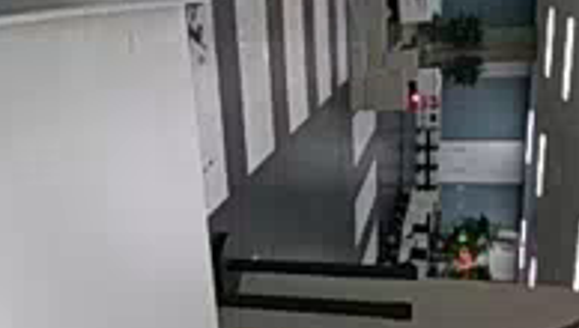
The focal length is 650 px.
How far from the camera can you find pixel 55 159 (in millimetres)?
479

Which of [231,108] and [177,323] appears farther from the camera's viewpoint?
[231,108]

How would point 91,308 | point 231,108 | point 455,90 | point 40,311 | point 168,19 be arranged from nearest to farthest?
point 40,311 → point 91,308 → point 168,19 → point 231,108 → point 455,90

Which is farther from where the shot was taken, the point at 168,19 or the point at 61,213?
the point at 168,19

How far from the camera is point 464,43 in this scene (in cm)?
1486.1

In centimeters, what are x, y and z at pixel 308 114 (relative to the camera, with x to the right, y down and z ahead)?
(12.8, -36.0, 490.2)

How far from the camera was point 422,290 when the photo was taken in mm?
3113

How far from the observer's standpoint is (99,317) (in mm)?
542

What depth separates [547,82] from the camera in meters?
12.306

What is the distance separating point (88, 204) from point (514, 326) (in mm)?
2599

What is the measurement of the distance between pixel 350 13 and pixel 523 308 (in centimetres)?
433.7

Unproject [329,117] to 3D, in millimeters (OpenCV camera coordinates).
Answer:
(328, -392, 5713)

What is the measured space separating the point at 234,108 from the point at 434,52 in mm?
12485

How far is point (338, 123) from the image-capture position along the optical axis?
6.158 m

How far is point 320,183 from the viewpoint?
17.698 feet

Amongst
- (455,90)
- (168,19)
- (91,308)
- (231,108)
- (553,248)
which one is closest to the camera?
(91,308)

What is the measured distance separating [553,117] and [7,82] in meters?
12.124

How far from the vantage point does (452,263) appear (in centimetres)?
1090.7

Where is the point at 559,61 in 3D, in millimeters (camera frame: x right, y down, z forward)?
(4383, -1670, 11303)

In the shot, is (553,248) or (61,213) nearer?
(61,213)

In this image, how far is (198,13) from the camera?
273.6cm

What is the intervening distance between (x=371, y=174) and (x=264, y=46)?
507.8 centimetres

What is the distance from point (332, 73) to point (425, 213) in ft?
21.940
